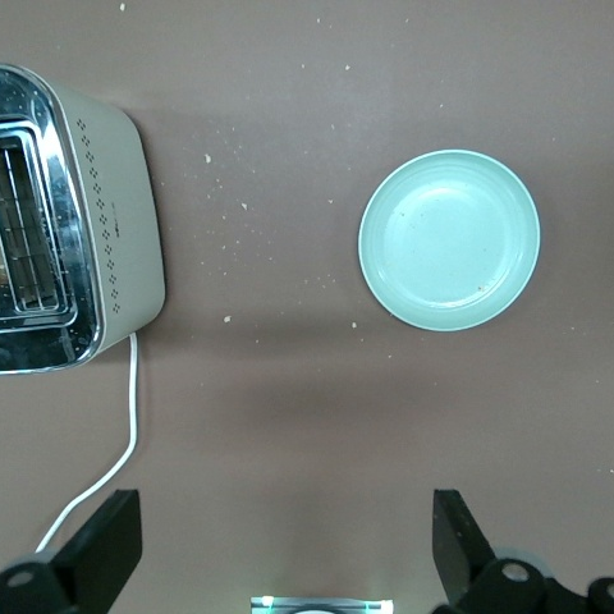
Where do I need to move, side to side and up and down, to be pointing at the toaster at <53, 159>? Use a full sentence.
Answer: Relative to where the gripper currently aims, the toaster lies 198 mm to the left and 162 mm up.
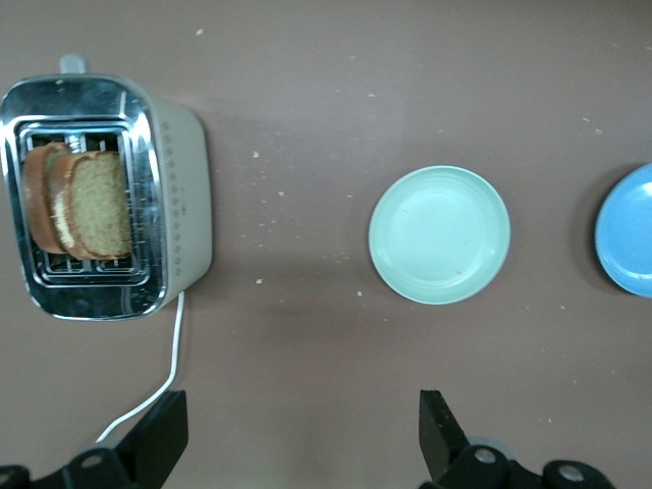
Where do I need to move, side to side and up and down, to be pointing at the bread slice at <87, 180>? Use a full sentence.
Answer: Relative to where the gripper currently aims, the bread slice at <87, 180> lies 215 mm to the left and 107 mm up.
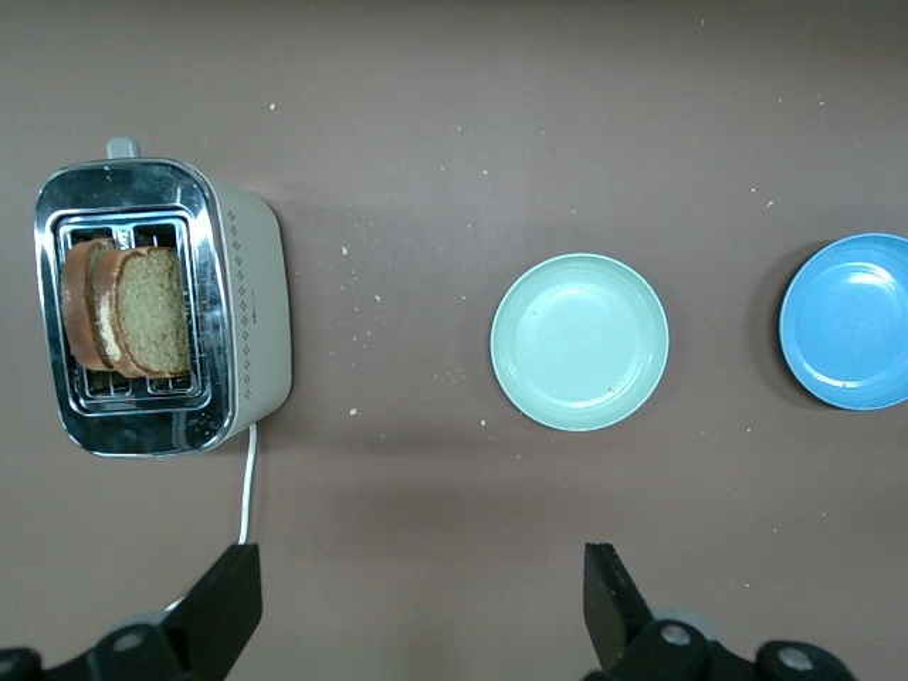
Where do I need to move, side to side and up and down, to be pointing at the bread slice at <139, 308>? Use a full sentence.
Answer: Relative to where the gripper currently aims, the bread slice at <139, 308> lies 240 mm to the left and 68 mm up.
